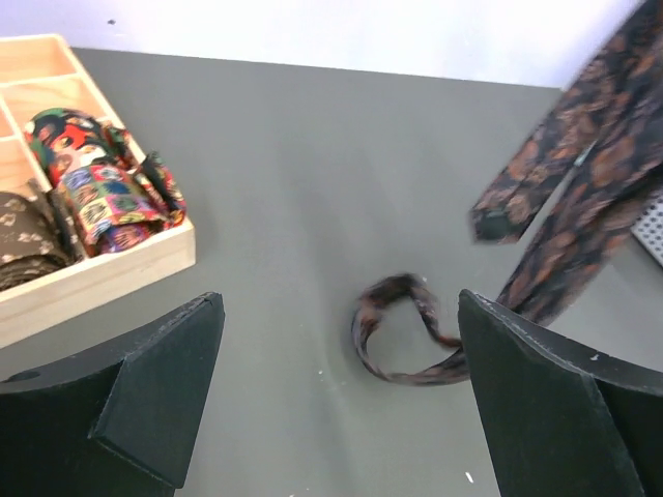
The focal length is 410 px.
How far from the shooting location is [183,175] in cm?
43.5

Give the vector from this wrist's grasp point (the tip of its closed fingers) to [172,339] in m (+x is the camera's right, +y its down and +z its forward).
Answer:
(-0.043, 0.004, -0.042)

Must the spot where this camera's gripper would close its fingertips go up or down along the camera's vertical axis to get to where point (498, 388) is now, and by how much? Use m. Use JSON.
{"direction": "down", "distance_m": 0.019}

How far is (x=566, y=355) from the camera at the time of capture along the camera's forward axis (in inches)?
3.43

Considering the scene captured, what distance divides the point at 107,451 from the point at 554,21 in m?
0.87

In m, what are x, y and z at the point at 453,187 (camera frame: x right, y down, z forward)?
(0.157, -0.080, 0.529)

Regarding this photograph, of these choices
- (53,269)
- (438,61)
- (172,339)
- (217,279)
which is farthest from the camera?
(438,61)

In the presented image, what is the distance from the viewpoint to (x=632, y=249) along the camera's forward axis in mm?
538

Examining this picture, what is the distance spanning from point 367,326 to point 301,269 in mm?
83

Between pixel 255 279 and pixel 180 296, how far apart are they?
6.6cm

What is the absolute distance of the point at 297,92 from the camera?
58.0cm

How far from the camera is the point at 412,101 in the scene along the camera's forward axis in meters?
0.64

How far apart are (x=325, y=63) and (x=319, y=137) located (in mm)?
188

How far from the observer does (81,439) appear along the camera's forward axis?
7.1 centimetres

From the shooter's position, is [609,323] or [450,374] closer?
[450,374]

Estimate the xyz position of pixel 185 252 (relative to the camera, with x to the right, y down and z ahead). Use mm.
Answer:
(-125, 2, 352)

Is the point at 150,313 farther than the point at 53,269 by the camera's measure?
Yes

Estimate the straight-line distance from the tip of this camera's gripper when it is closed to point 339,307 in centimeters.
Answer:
23.5

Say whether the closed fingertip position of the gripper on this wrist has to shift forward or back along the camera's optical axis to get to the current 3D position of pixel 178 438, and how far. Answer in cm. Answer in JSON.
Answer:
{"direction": "back", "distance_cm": 3.7}

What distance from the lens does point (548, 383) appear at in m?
0.09

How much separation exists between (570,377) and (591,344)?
1.388 feet

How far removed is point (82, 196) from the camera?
11.87 inches

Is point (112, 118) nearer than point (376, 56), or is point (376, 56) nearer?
point (112, 118)

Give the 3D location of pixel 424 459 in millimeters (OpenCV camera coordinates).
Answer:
(72, 164, 318)

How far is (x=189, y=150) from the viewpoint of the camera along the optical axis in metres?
0.46

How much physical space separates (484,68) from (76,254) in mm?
723

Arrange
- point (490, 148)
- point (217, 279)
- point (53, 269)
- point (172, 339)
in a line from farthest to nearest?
1. point (490, 148)
2. point (217, 279)
3. point (53, 269)
4. point (172, 339)
